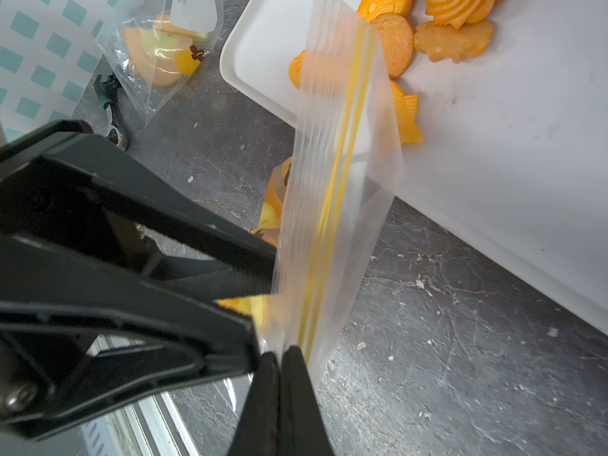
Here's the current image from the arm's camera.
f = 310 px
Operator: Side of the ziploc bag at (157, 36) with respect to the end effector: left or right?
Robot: Left.
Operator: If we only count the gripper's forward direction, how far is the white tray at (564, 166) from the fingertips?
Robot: 9.7 cm.
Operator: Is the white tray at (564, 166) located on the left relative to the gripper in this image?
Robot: No.
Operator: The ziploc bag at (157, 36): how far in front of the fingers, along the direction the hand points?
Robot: 27.9 cm.
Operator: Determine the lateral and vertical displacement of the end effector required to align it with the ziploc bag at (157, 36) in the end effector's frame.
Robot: 12.1 cm to the left, then 8.9 cm up.
